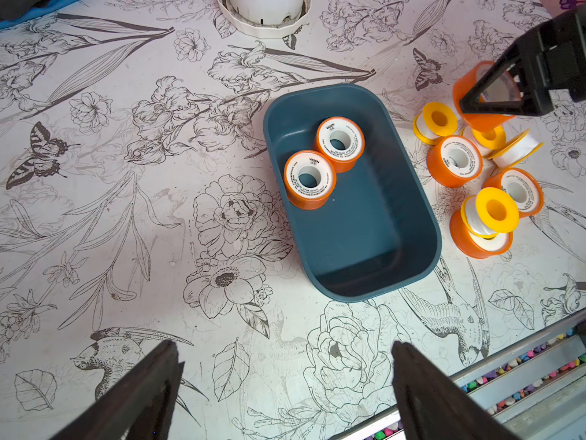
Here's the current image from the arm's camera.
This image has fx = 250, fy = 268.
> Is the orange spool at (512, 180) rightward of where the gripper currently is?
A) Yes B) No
A)
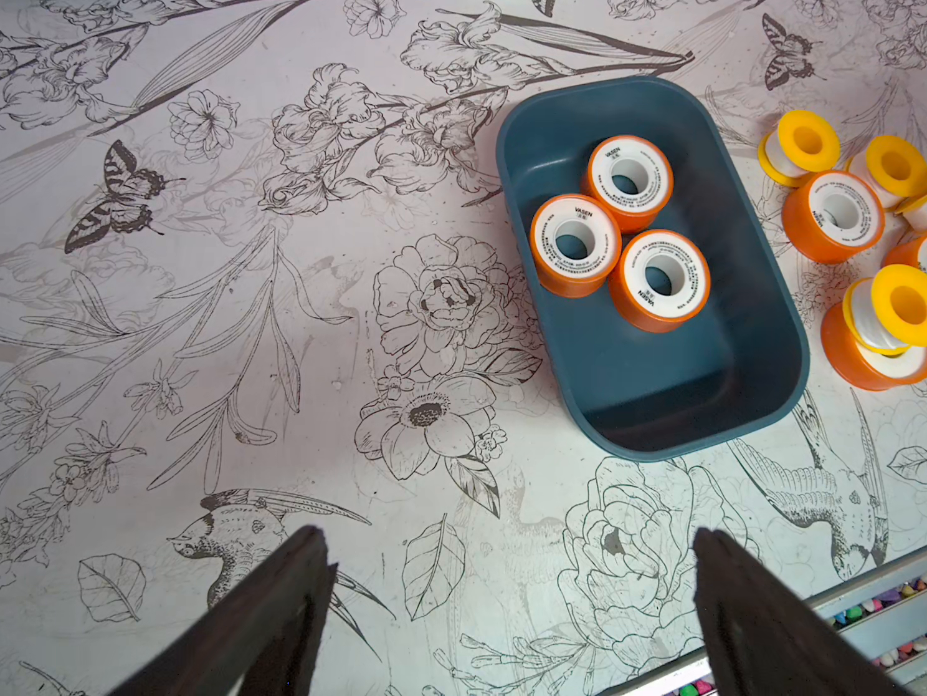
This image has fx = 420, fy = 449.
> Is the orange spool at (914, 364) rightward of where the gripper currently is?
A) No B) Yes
B)
